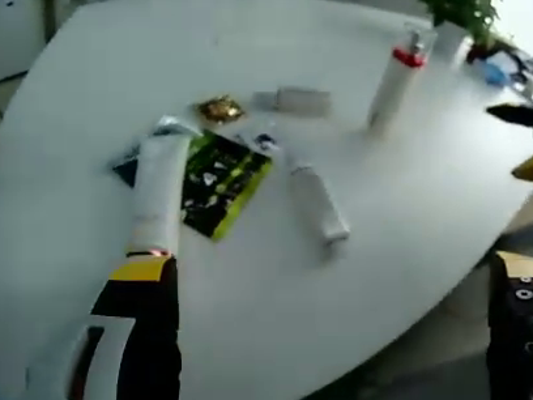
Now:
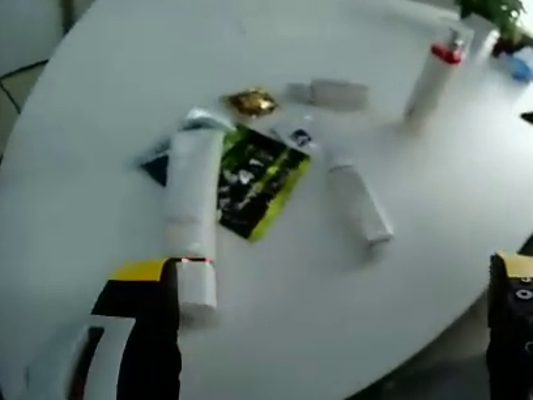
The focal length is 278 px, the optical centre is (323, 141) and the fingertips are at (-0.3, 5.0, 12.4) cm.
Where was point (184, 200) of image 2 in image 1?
[151, 202]
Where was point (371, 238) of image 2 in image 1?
[329, 236]
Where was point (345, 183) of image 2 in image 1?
[306, 184]
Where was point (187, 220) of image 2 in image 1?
[153, 220]
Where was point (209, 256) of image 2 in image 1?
[174, 254]
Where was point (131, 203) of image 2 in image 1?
[101, 205]
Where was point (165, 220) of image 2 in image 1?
[132, 220]
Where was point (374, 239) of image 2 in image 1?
[331, 237]
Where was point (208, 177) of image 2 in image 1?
[174, 179]
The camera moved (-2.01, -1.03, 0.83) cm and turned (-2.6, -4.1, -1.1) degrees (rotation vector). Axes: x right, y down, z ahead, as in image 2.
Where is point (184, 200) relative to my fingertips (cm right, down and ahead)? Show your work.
In image 1: (151, 202)
Lens distortion: too large to triangulate
Depth ≈ 20.0 cm
Right of the camera ≈ -11.2 cm
Down from the camera ≈ 4.8 cm
From the fingertips = (right, down, depth) - fingertips = (-11.2, 4.8, 20.0) - (-0.3, 5.0, 12.4) = (-10.9, -0.2, 7.6) cm
Between the fingers? no
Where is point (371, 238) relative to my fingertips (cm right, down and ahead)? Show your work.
In image 1: (329, 236)
Lens distortion: too large to triangulate
Depth ≈ 21.6 cm
Right of the camera ≈ 3.9 cm
Down from the camera ≈ 8.0 cm
From the fingertips = (right, down, depth) - fingertips = (3.9, 8.0, 21.6) - (-0.3, 5.0, 12.4) = (4.2, 3.0, 9.2) cm
Between the fingers? no
